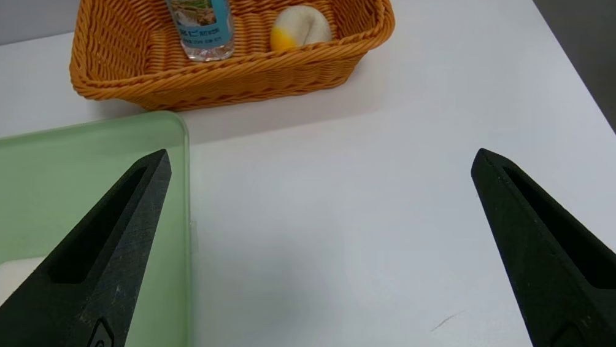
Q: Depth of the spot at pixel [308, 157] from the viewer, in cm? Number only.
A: 39.4
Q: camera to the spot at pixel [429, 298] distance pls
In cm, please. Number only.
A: 32.4
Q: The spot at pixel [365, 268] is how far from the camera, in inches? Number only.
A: 13.3
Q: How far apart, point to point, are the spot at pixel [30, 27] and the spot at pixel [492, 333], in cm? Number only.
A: 61.1
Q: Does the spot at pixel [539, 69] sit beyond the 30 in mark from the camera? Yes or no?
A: no
